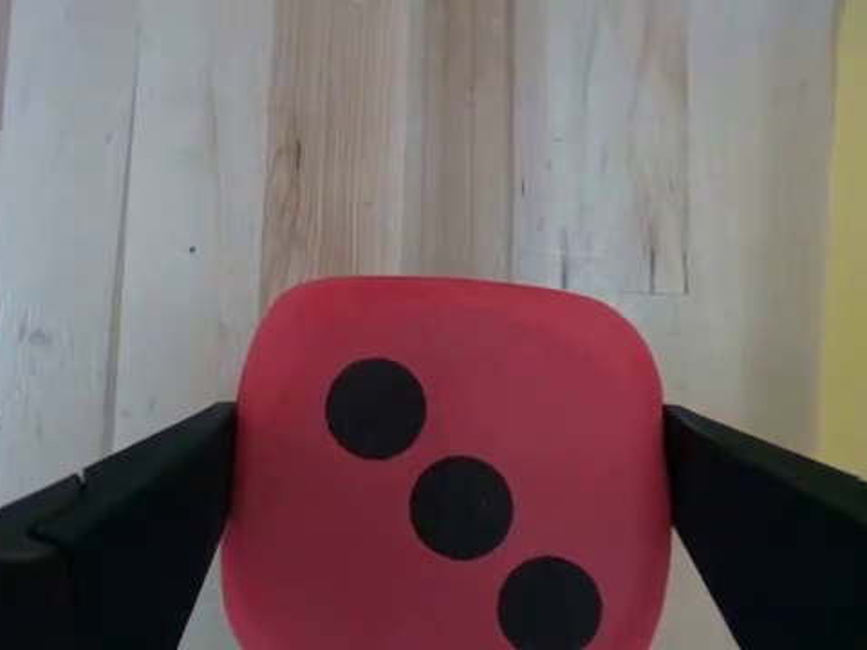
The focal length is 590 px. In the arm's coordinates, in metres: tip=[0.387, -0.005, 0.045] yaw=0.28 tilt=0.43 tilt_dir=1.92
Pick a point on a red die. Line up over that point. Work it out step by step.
Red die: pixel (450, 520)
Where the gripper would land: (451, 426)
Gap right in the image ≈ 0.000 m
Gap up in the image ≈ -0.015 m
Image right, in the arm's axes = (cos(yaw), sin(yaw)) = (cos(0.28), sin(0.28)) = (0.961, 0.276)
Image up, in the arm's axes = (-sin(yaw), cos(yaw)) = (-0.276, 0.961)
Move = gap right · image right + gap up · image up = 0.000 · (0.961, 0.276) + (-0.015) · (-0.276, 0.961) = (0.004, -0.014) m
New position = tip + move = (0.387, -0.005) + (0.004, -0.014) = (0.391, -0.019) m
Distance to move = √(0.004² + (-0.014)²) = 0.015 m
Lined up already (within 0.02 m)? 0.015 < 0.02, so yes
